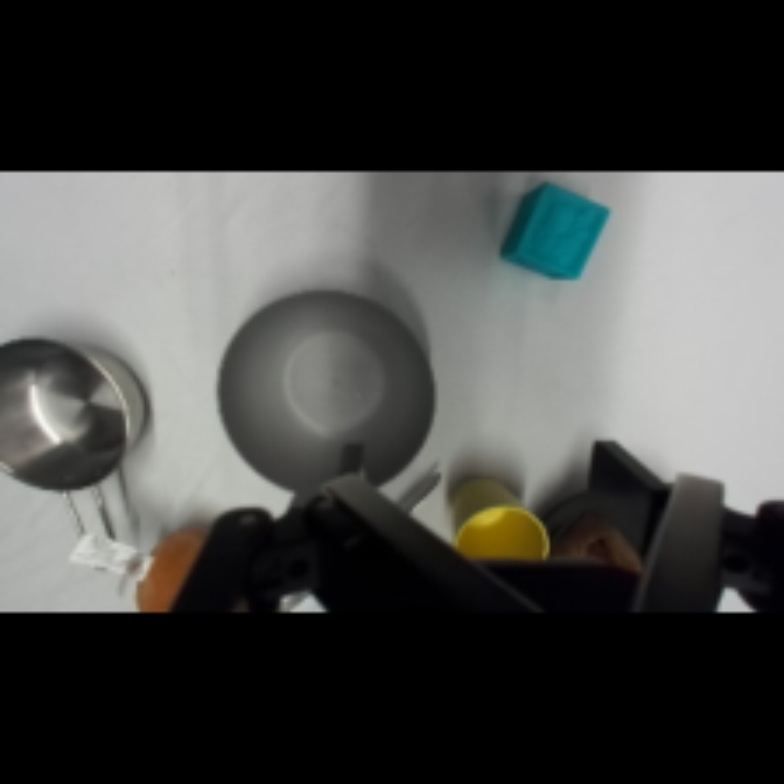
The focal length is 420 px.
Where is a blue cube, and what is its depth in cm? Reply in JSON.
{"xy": [554, 232], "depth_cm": 32.1}
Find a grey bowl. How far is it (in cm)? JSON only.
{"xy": [306, 379], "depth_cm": 39.1}
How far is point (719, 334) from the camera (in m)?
0.395
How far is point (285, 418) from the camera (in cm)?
39.2
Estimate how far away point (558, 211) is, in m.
0.317
